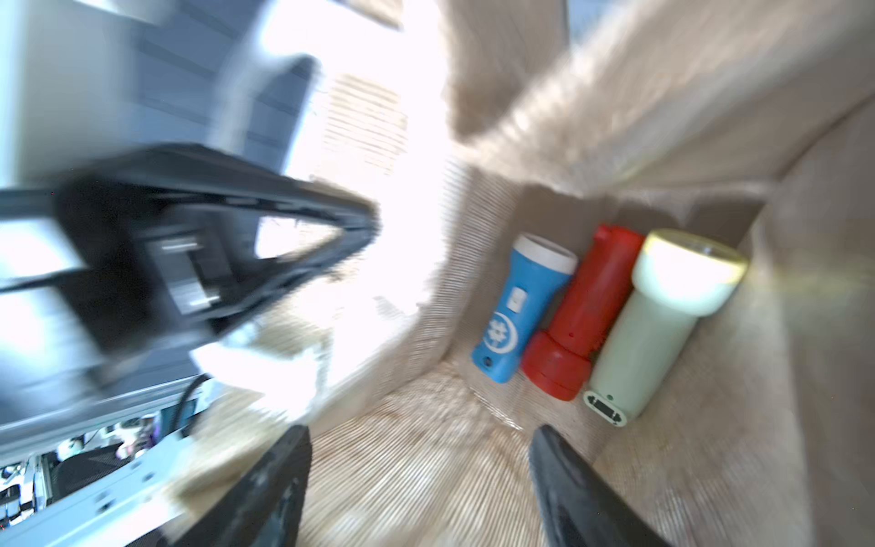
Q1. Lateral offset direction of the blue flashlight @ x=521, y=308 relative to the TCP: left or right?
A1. Right.

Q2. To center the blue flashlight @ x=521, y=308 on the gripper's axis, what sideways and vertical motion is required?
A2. Right 0.079 m; down 0.055 m.

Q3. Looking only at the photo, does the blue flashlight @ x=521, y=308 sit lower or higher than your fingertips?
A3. Higher.

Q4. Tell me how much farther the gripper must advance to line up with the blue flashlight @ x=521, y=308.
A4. Around 0.155 m.

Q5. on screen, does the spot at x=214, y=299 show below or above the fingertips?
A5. Above.

